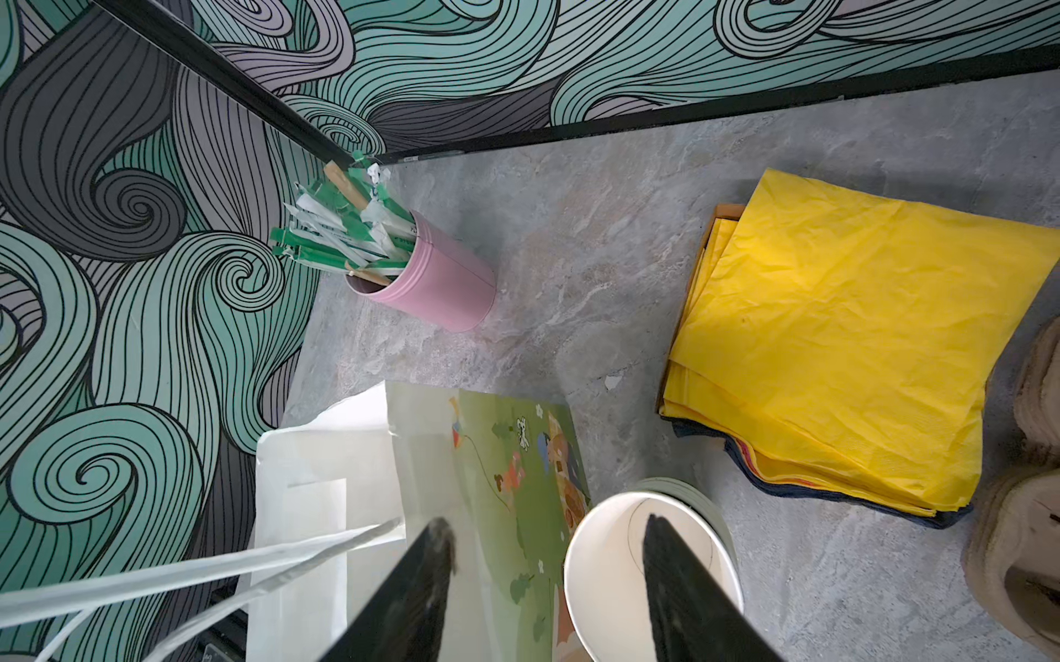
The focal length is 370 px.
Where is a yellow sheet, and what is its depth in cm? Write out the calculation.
Location: (831, 320)
Opposite edges: (823, 499), (886, 198)
Size in the image = sqrt((886 - 823)^2 + (499 - 198)^2) = 308 px
Physical size: about 23.8 cm
Depth = focal length * physical size / size in the image = 370 * 23.8 / 308 = 28.6 cm
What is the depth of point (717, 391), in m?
0.338
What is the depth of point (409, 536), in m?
0.178
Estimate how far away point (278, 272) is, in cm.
66.2
